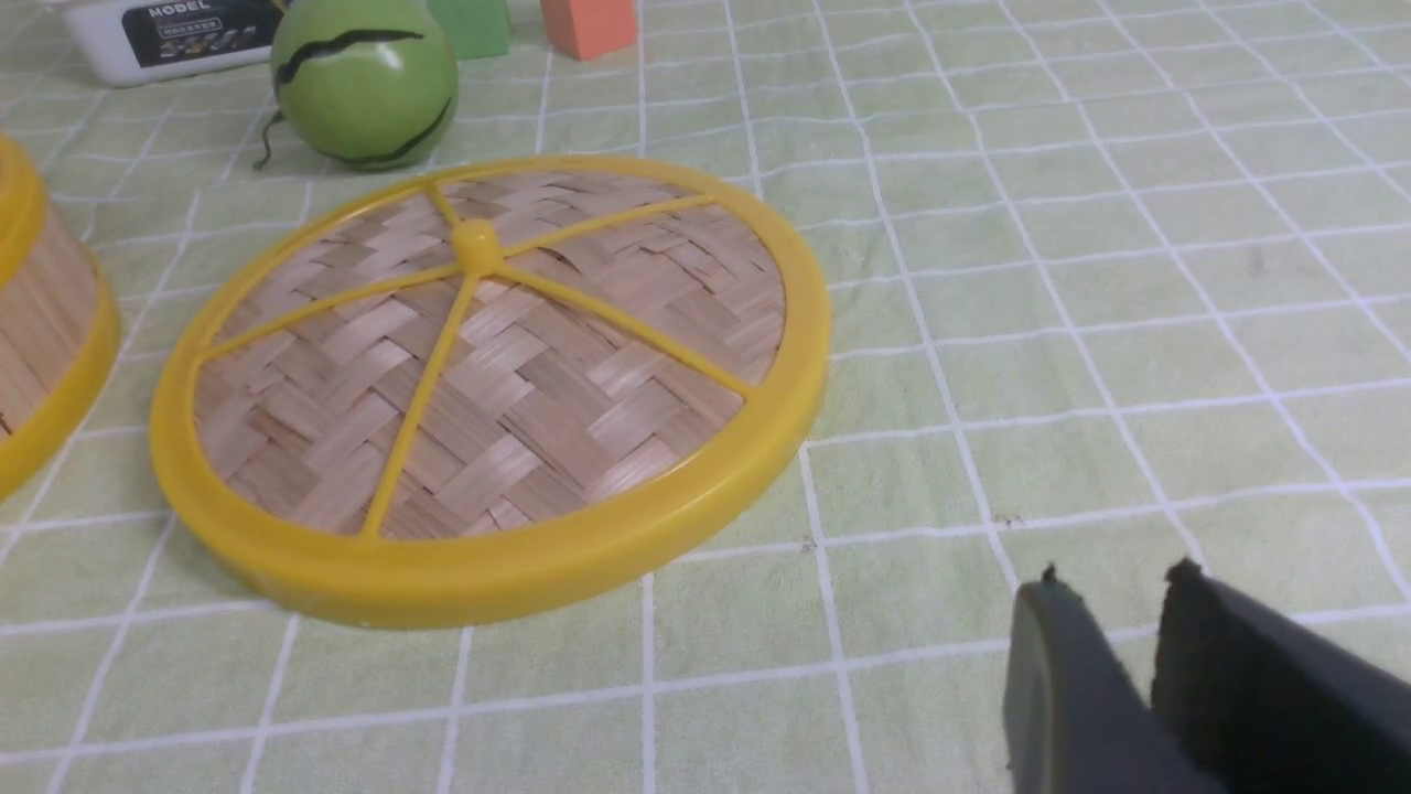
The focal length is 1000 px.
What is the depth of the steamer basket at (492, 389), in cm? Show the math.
Real span ≈ 20.6 cm
Edges: (159, 477), (827, 304)
Apparent span = √((827 − 159)² + (477 − 304)²) = 690 px
Depth = focal length × real span / apparent span = 1000 × 20.6 / 690 = 29.9 cm
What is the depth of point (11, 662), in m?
0.27
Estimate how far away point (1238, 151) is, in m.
0.40
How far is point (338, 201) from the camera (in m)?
0.42
